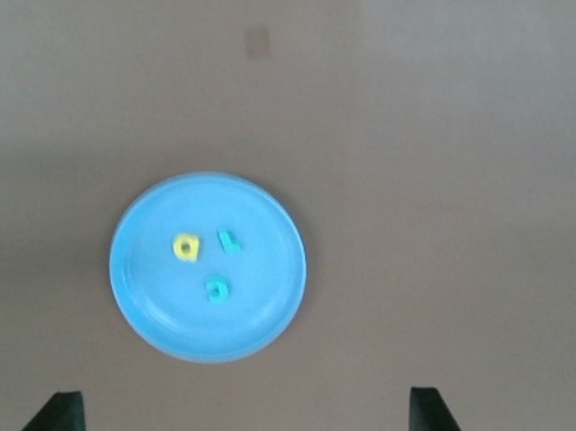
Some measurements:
> Teleop here, how wide is the blue plate so I can set the jaws?
Roughly 7.8 inches.
